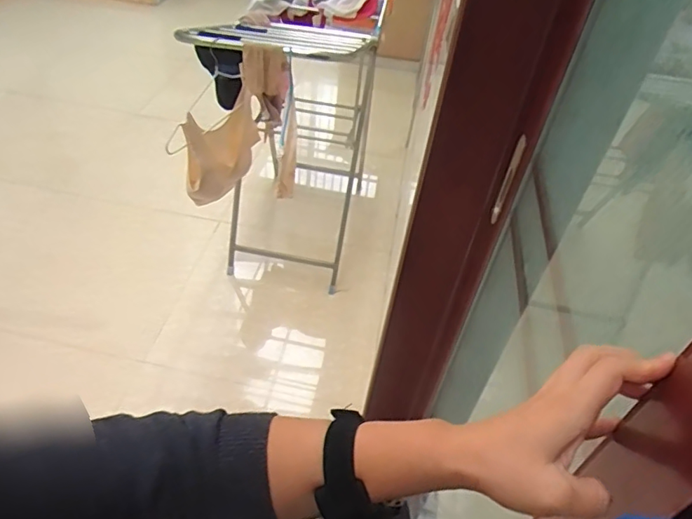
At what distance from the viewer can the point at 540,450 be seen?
318 mm

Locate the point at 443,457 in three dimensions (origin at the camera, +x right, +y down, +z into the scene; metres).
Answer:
(0.061, 0.126, 0.336)

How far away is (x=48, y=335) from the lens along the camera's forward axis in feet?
5.964

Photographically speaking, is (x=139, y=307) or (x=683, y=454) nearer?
(x=683, y=454)

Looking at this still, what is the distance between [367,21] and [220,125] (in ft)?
2.612

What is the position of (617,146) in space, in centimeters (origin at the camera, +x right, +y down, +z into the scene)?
(111.2, -46.7, 223.3)

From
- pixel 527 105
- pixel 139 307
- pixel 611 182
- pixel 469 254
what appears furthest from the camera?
pixel 611 182

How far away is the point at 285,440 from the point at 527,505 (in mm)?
160

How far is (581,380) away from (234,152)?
116.2 cm

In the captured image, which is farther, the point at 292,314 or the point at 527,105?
the point at 292,314

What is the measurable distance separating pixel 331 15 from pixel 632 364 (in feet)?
5.932

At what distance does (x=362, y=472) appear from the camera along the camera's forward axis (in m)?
0.345

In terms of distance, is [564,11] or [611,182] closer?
[564,11]

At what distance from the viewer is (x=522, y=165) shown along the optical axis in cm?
80.6

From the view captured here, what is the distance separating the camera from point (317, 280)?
2.069 metres

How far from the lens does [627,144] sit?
7.320ft

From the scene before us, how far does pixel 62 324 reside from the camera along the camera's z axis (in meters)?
1.852

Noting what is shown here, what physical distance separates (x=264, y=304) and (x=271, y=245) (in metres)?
0.379

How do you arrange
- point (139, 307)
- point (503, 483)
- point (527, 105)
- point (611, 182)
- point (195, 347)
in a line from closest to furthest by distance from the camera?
point (503, 483), point (527, 105), point (195, 347), point (139, 307), point (611, 182)

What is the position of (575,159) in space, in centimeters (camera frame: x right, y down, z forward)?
(30.2, -13.2, 71.3)

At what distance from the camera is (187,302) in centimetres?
201.4

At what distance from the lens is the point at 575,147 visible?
0.689 meters

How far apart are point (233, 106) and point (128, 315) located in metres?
1.044
